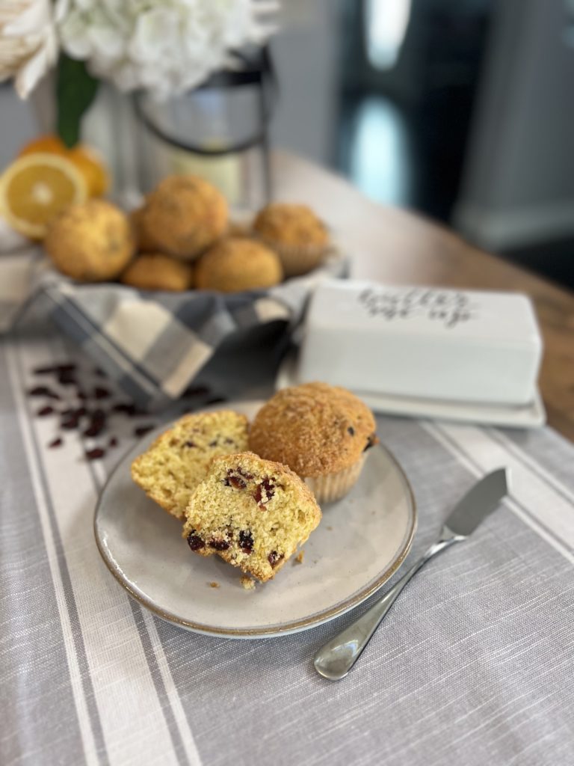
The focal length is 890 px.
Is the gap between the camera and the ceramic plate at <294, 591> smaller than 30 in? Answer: Yes
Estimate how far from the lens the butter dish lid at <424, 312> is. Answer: Approx. 61.2 cm
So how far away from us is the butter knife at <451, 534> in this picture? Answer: Approx. 51.7 cm
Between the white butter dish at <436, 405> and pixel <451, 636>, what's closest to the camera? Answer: Pixel <451, 636>
